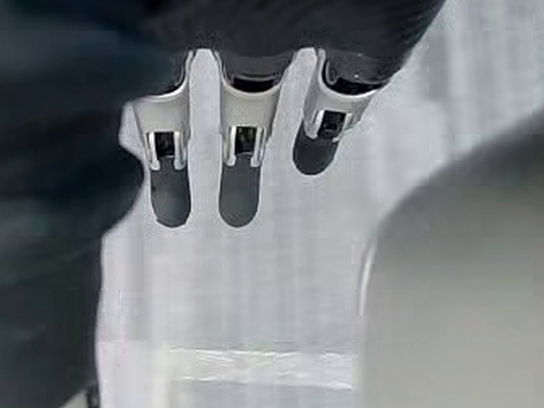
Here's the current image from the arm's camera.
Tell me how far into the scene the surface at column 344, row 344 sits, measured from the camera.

21.4 inches

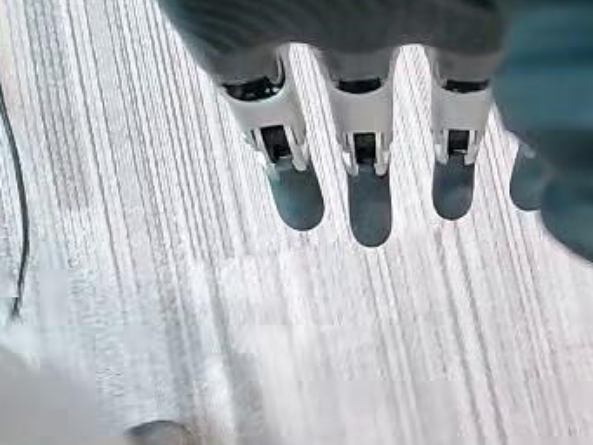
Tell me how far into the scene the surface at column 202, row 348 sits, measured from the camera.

21.0 inches

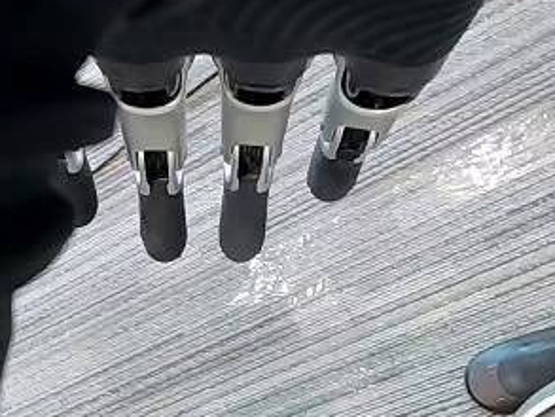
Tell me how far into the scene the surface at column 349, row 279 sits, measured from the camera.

22.7 inches

